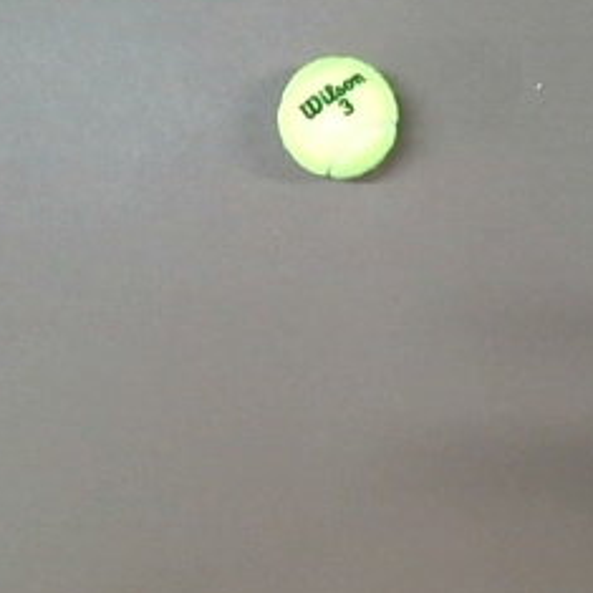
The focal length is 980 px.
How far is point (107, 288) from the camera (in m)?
0.618
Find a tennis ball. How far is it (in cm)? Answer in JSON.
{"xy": [339, 104], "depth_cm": 53.6}
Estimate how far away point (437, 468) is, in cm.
63.5
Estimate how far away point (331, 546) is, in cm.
64.6
